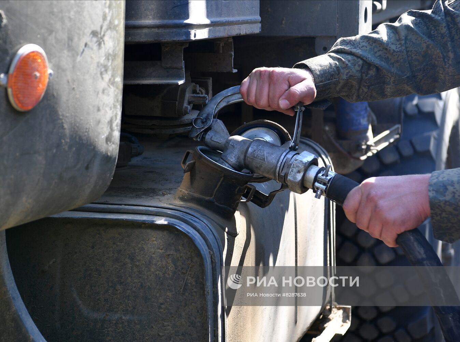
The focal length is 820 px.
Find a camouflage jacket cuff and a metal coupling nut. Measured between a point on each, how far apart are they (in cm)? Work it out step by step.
Camouflage jacket cuff: pixel (322, 75), depth ~ 139.9 cm
Metal coupling nut: pixel (300, 171), depth ~ 123.1 cm
Difference across the image ~ 17.3 cm
Depth difference = 139.9 - 123.1 = 16.8 cm
Straight-line distance = sqrt(difference across the image**2 + depth difference**2) = sqrt(17.3**2 + 16.8**2) = 24.1 cm
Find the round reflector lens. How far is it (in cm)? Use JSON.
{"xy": [27, 77], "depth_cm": 92.1}
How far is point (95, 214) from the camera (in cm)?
123.6
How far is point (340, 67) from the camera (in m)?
1.434
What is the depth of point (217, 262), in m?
1.204
